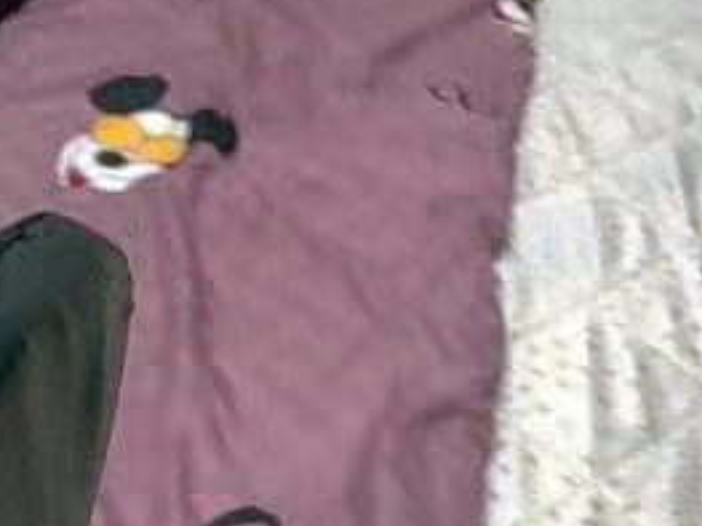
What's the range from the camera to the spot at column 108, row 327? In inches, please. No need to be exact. Around 4 in.
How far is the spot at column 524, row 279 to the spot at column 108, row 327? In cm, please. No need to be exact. Around 56 cm.
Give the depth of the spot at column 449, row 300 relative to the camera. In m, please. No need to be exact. Around 0.59 m.
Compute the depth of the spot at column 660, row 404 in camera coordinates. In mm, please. Around 568 mm.
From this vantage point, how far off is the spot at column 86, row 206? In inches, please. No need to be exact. Around 27 in.
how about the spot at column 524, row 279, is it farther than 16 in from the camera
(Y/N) Y.
